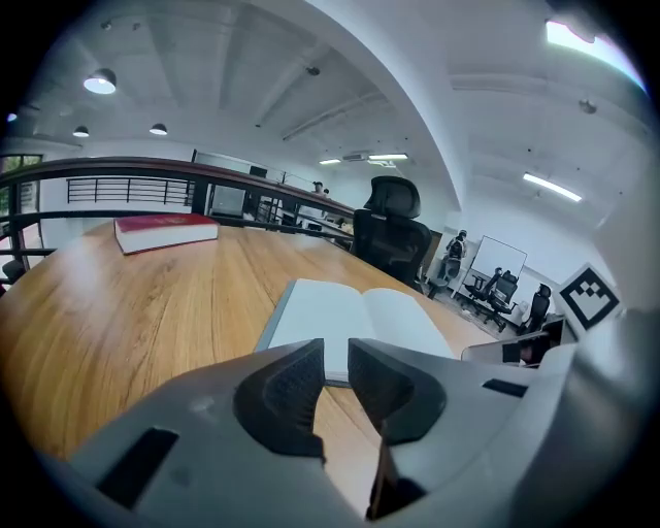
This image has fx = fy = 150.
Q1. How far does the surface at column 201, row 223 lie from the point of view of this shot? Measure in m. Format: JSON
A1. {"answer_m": 0.35}

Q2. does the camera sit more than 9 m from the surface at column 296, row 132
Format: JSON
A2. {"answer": false}

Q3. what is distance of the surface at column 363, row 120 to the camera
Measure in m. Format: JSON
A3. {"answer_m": 2.80}

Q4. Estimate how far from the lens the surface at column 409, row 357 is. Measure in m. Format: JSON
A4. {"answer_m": 0.07}

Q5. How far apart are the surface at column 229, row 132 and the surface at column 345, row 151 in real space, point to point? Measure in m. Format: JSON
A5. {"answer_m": 3.73}

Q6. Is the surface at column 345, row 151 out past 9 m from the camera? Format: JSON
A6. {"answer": false}

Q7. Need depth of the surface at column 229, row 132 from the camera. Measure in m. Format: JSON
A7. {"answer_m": 3.35}

